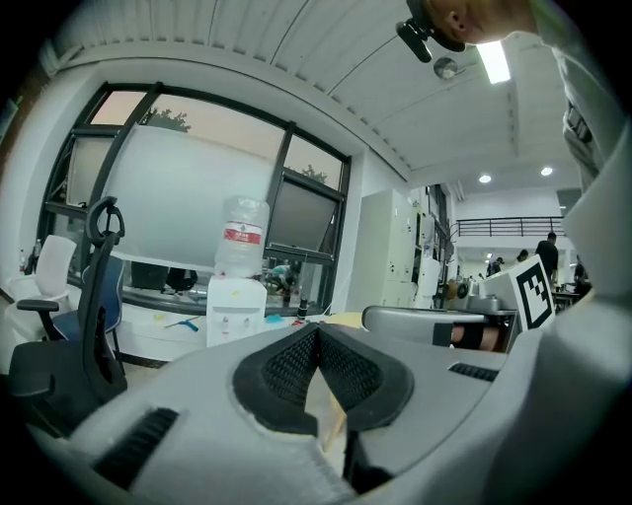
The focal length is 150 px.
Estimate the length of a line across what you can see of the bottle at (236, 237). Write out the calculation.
Physical size: about 23.1 cm
Edges: (221, 235), (264, 241)
Apparent size = sqrt((264 - 221)^2 + (241 - 235)^2) = 43 px
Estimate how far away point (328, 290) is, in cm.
180.2
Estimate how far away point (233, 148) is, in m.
1.18
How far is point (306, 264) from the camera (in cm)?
186.1
